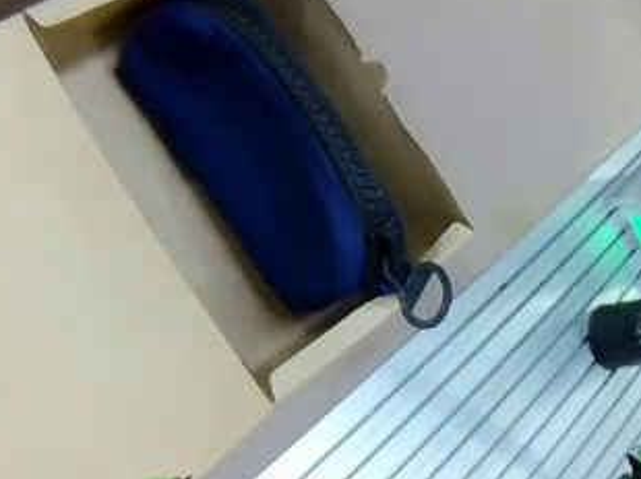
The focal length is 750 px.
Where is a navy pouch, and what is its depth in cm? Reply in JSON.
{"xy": [216, 77], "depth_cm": 42.2}
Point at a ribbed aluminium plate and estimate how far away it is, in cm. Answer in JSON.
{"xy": [453, 469], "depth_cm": 72.9}
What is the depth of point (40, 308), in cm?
32.6
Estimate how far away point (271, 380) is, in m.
0.387
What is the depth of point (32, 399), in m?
0.317
